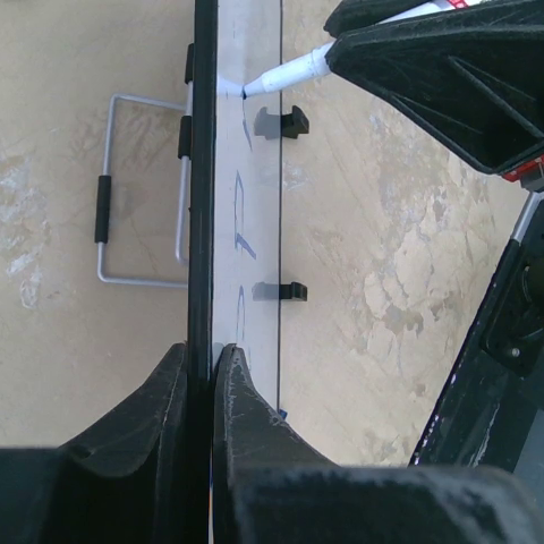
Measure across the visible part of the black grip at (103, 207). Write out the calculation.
Real size ≈ 5.2 cm
Endpoints: (101, 242), (105, 176)
Size in pixels = √((105 − 101)² + (242 − 176)²) = 66 px
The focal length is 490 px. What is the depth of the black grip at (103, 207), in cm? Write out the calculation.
Depth = focal length × real size ÷ size in pixels = 490 × 5.2 ÷ 66 = 38.6 cm
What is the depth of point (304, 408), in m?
0.431
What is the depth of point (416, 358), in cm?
47.7
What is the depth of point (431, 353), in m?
0.485
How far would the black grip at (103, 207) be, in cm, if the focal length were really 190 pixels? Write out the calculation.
Depth = focal length × real size ÷ size in pixels = 190 × 5.2 ÷ 66 = 15.0 cm
